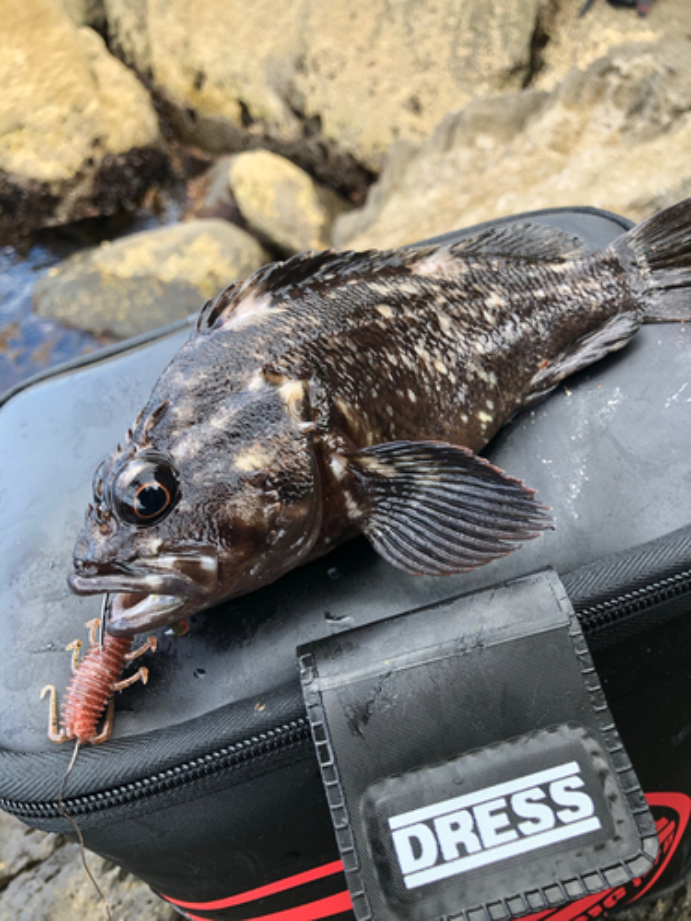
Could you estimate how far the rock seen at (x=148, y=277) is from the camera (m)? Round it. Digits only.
1.05

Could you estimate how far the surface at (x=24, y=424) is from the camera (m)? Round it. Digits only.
0.44

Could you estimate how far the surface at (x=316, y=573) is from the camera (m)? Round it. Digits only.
0.35

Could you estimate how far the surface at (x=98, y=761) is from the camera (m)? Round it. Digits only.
0.30

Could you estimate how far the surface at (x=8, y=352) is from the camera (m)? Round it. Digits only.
1.09

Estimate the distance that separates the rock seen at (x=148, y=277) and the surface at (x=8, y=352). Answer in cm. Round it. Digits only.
22

